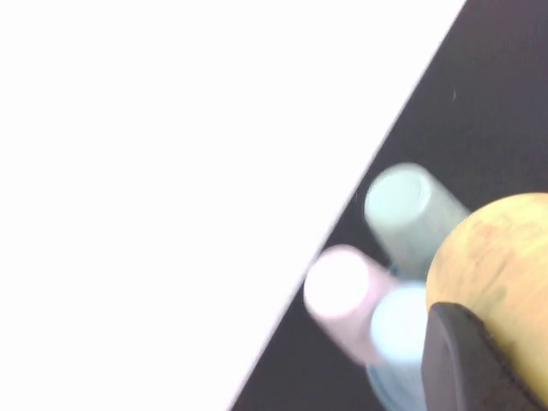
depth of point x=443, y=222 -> It's roughly 39.3 cm from the lens.
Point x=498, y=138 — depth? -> I'd estimate 56.9 cm.
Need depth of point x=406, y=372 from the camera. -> 35.1 cm or so.
